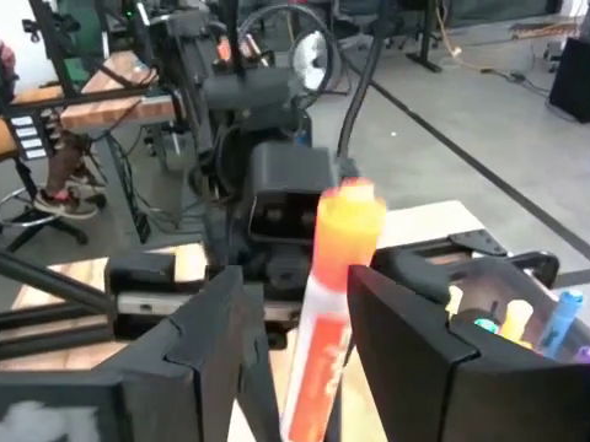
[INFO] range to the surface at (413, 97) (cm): 361.9
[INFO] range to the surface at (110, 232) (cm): 206.9
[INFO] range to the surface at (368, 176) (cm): 256.8
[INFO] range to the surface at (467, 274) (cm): 50.6
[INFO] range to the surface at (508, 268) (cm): 48.7
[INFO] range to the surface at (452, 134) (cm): 295.2
